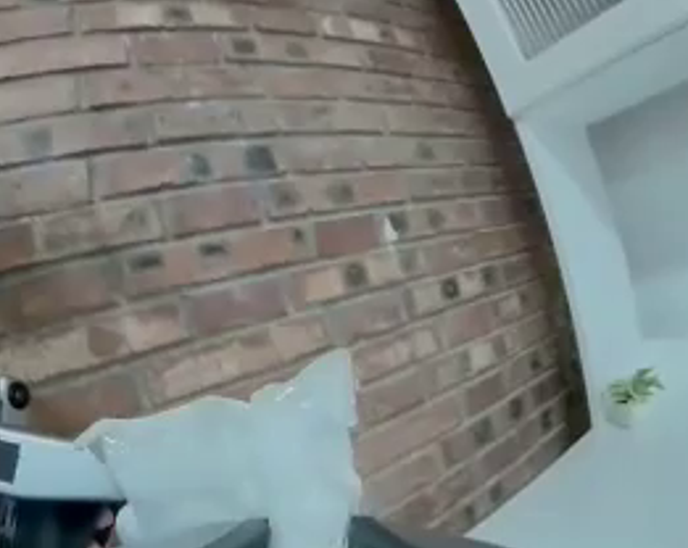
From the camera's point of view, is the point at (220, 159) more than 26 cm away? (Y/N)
Y
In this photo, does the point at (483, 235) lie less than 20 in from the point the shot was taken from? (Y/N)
N
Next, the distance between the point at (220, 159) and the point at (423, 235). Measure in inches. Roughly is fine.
13 in
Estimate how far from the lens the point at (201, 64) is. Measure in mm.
489 mm
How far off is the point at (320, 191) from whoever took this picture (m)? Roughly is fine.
0.54 m
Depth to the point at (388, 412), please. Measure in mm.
522 mm
